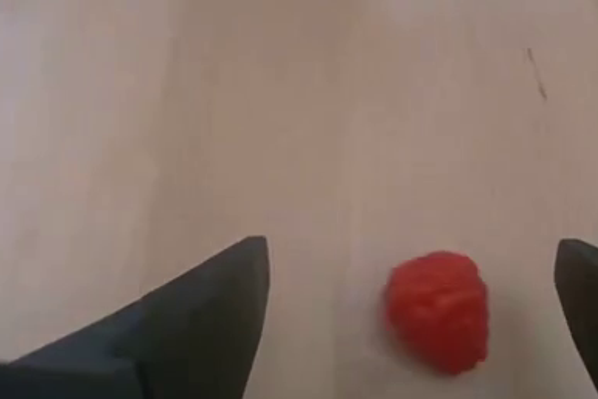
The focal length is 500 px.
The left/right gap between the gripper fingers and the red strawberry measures 0.6 centimetres to the right.
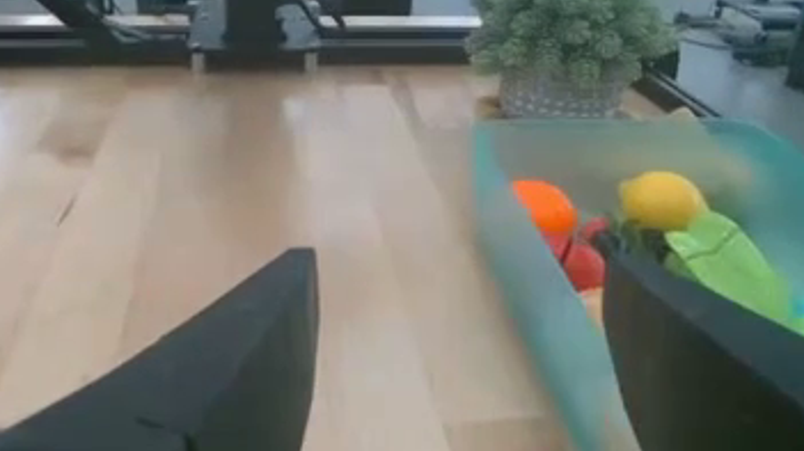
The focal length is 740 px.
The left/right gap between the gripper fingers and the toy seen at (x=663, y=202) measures 15.5 centimetres to the right.
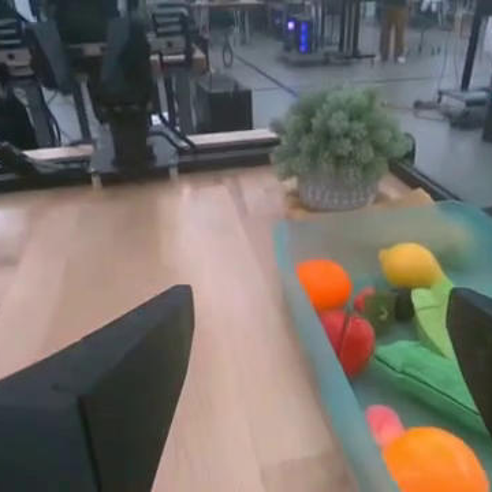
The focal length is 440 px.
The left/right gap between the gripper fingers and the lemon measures 10.4 centimetres to the right.
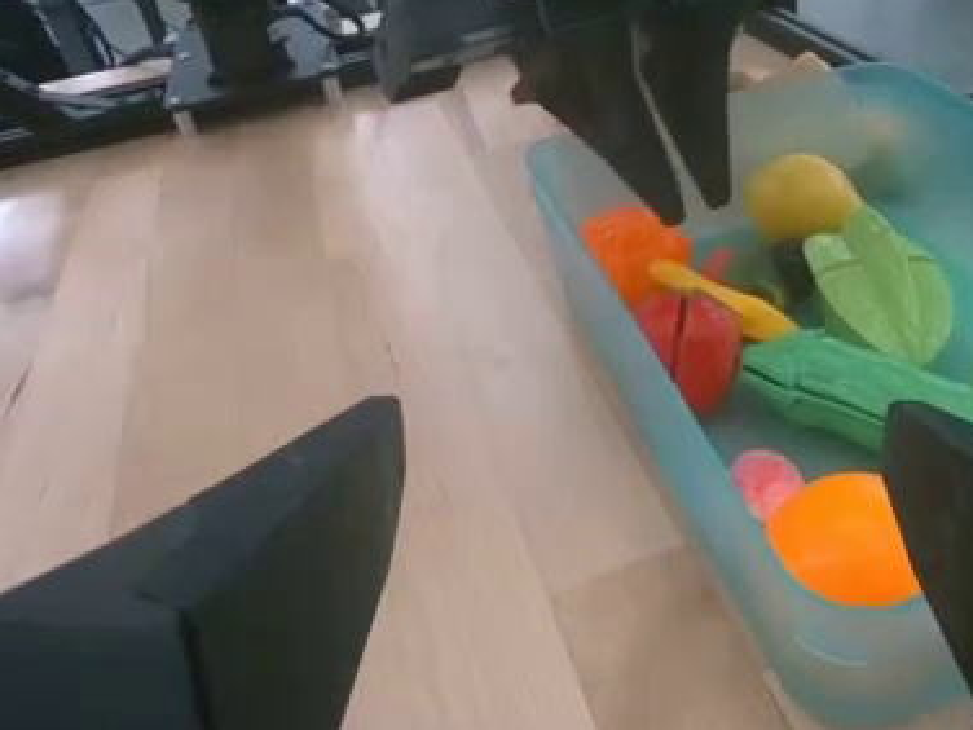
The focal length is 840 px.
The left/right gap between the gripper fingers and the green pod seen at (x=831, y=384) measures 7.7 centimetres to the right.
